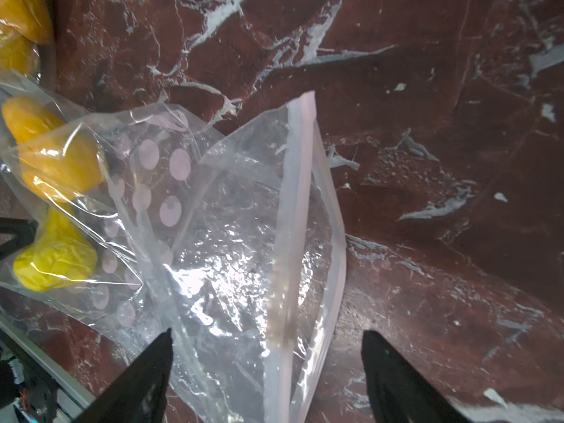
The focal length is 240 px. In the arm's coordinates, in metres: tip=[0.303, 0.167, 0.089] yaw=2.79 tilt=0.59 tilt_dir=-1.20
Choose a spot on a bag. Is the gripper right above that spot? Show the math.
Bag: pixel (207, 216)
Where the gripper would land: (314, 282)
Offset right in the picture: about -0.090 m
Offset up in the picture: about 0.040 m
Picture right, in the arm's axes = (cos(yaw), sin(yaw)) = (cos(2.79), sin(2.79)) = (-0.939, 0.344)
Picture up, in the arm's axes = (-sin(yaw), cos(yaw)) = (-0.344, -0.939)
Move = offset right * picture right + offset up * picture up = -0.090 * (-0.939, 0.344) + 0.040 * (-0.344, -0.939) = (0.071, -0.069) m
Target = tip + move = (0.303, 0.167) + (0.071, -0.069) = (0.374, 0.098) m
Distance to move = sqrt(0.071^2 + (-0.069)^2) = 0.099 m
Lined up (within 0.02 m)? 0.099 >= 0.02, so no
